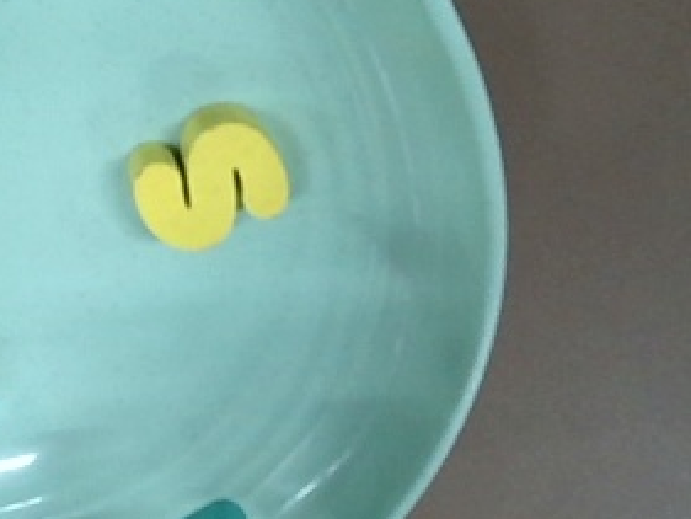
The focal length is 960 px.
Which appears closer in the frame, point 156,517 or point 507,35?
point 507,35

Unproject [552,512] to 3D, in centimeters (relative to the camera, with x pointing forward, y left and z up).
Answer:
(22.9, -4.7, -5.9)

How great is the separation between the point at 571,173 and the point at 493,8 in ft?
0.12

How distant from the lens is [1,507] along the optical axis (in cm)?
18.7

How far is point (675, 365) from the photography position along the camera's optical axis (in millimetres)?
211

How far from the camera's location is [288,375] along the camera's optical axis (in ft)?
0.59

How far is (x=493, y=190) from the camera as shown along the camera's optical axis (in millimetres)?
146

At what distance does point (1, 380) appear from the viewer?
0.17m

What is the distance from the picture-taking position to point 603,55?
0.17 metres

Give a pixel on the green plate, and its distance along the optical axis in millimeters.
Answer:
(416,62), 140 millimeters

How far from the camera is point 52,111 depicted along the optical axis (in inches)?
5.78

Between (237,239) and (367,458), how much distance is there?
0.05 metres

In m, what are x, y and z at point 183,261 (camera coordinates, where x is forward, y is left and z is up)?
(0.167, 0.029, 0.000)

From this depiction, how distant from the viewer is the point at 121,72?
14.6 cm

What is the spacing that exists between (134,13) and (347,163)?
0.04 m

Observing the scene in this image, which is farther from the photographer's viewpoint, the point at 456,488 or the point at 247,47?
the point at 456,488

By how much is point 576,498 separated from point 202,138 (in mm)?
131

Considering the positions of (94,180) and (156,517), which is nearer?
(94,180)
